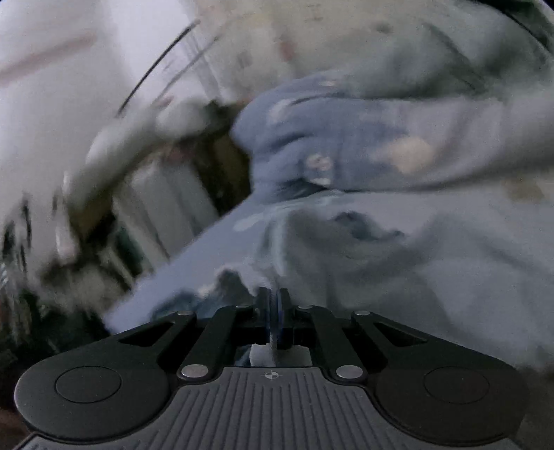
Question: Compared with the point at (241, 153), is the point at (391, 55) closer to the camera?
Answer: yes

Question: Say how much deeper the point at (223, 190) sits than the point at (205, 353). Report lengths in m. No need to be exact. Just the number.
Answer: 1.16

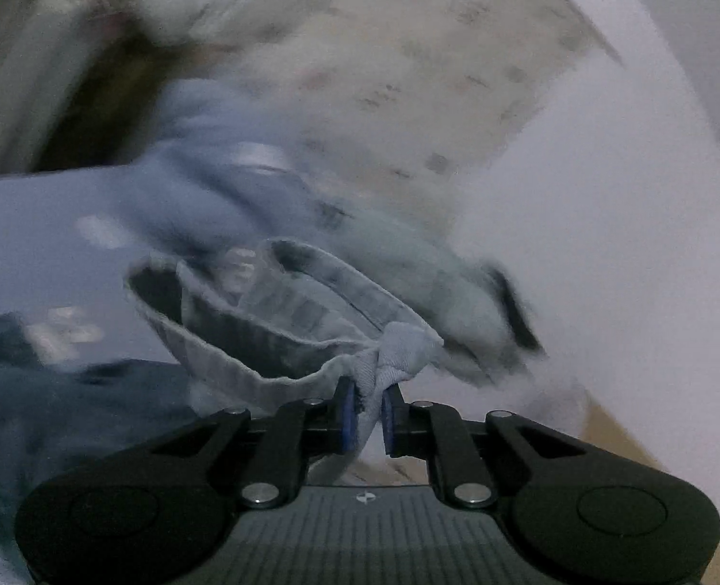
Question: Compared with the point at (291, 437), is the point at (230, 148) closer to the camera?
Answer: no

